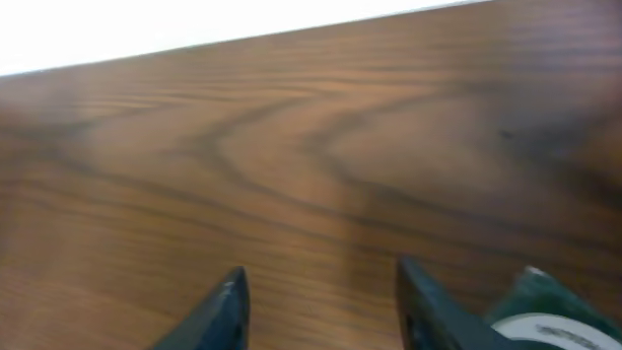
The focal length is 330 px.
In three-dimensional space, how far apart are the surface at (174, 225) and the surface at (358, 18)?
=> 19.2 centimeters.
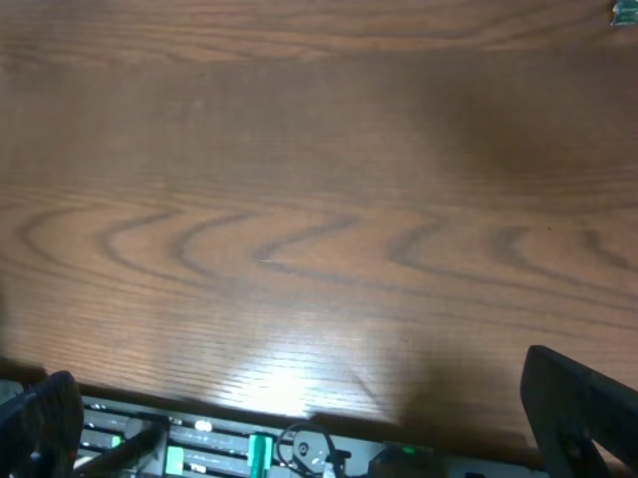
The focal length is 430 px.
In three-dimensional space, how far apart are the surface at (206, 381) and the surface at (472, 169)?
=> 34.2 centimeters.
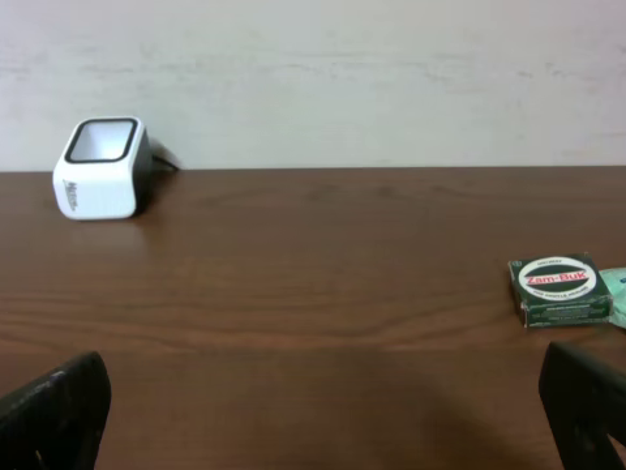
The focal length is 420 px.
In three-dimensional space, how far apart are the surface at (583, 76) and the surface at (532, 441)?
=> 50.9 centimeters.
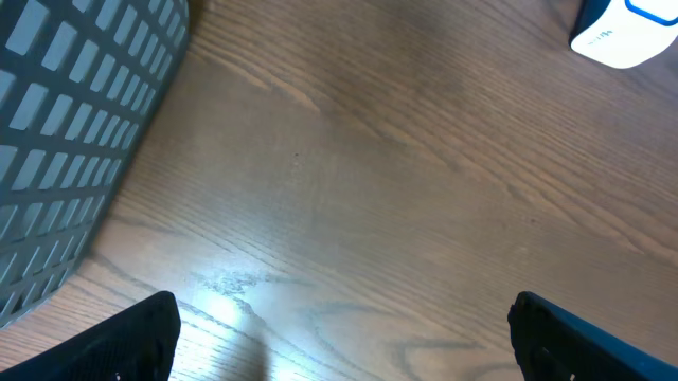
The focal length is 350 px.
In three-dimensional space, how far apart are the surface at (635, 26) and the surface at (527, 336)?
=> 45.1 centimeters.
